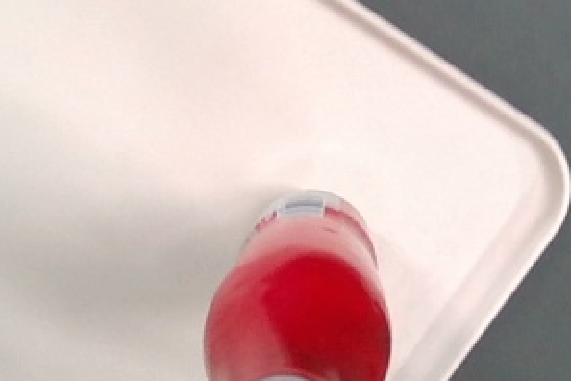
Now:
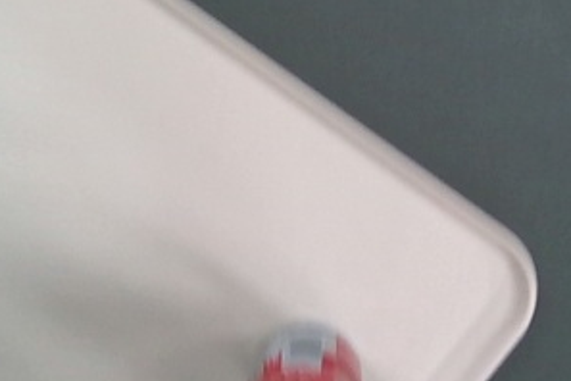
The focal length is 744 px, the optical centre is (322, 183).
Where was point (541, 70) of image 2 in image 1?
out of view
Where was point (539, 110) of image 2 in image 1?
out of view
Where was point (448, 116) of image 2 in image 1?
out of view
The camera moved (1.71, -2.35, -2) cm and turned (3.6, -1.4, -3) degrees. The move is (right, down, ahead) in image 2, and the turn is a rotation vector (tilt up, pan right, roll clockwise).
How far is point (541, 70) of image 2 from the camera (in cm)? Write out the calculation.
Same point in image 1: out of view, so can't triangulate
Depth by eye ≈ 32.8 cm
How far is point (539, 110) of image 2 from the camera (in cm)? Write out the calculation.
Same point in image 1: out of view, so can't triangulate
Depth by eye ≈ 33.1 cm
